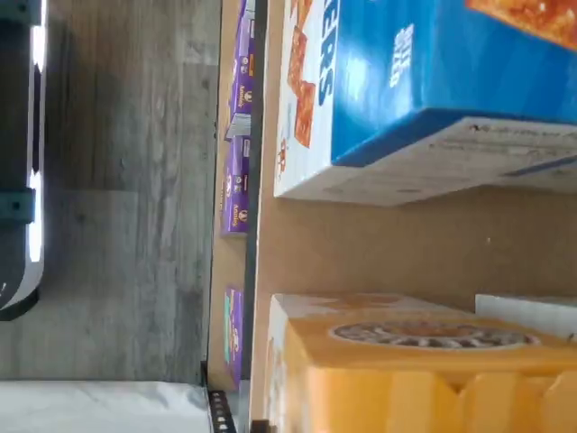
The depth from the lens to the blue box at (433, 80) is 11 centimetres.
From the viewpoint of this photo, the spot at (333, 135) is 19 centimetres away.
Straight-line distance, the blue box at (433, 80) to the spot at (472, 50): 1 centimetre.
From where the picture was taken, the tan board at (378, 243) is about 33 centimetres away.
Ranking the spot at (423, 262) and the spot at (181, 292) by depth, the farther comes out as the spot at (181, 292).
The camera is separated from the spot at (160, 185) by 101 centimetres.
